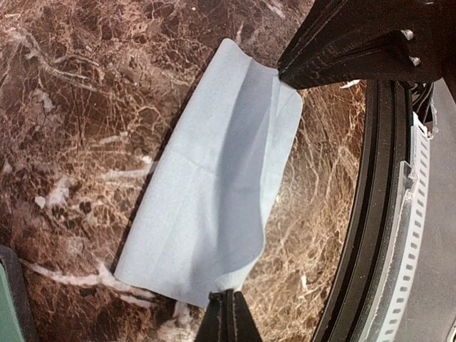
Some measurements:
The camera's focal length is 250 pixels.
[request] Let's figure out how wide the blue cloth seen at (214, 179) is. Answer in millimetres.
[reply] 63 millimetres
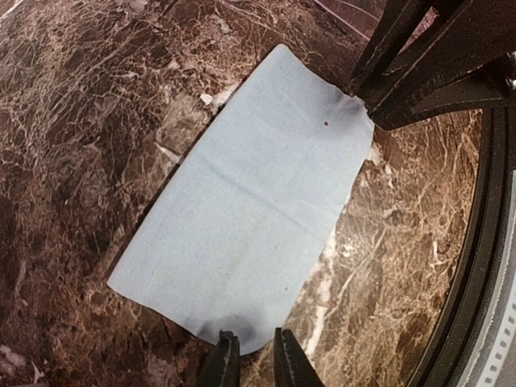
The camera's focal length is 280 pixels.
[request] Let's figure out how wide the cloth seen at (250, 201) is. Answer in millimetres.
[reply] 70 millimetres
